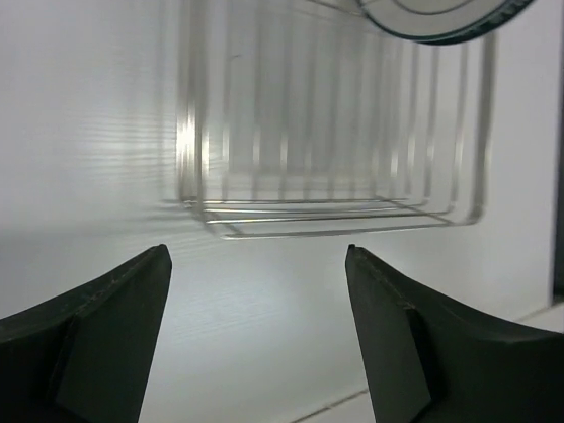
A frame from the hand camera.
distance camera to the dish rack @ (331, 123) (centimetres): 42.8
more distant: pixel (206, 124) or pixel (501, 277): pixel (501, 277)
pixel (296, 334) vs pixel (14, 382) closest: pixel (14, 382)
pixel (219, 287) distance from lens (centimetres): 37.5
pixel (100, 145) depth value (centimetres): 30.7
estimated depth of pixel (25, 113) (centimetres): 27.4
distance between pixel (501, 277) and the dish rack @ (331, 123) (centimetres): 42.2
